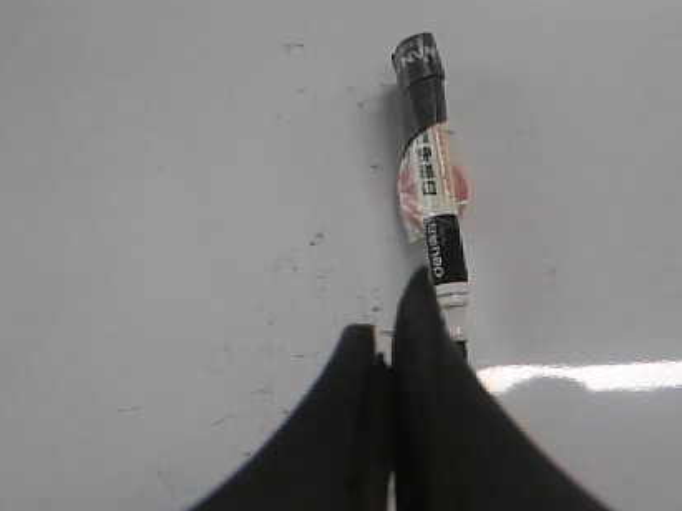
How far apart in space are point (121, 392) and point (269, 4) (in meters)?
0.185

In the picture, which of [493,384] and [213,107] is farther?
[213,107]

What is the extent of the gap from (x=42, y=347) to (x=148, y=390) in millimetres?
50

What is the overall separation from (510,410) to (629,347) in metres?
0.056

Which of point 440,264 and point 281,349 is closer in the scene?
point 440,264

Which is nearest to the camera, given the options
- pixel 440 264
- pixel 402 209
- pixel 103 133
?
pixel 440 264

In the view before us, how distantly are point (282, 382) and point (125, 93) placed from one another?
150 millimetres

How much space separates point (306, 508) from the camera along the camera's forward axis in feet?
0.242

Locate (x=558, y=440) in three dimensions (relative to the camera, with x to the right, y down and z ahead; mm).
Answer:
(87, 74, 328)

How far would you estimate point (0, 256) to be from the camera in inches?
14.46

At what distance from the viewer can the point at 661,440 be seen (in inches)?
12.78

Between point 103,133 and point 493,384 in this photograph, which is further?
point 103,133

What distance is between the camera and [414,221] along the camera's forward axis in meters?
0.342

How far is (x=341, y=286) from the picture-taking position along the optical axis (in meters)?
0.349

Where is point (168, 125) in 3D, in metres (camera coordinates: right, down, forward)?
(-0.078, -0.059, 0.371)

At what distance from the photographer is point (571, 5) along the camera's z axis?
364mm

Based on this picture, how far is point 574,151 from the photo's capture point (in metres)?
0.351

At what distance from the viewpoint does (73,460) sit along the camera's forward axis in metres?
0.347

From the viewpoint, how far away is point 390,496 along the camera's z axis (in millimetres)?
111

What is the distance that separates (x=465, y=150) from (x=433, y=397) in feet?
0.890

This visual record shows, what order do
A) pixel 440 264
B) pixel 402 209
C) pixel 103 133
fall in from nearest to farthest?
pixel 440 264, pixel 402 209, pixel 103 133

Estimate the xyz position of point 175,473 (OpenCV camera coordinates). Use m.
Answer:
(-0.066, 0.087, 0.341)

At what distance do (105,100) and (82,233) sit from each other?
2.44 inches
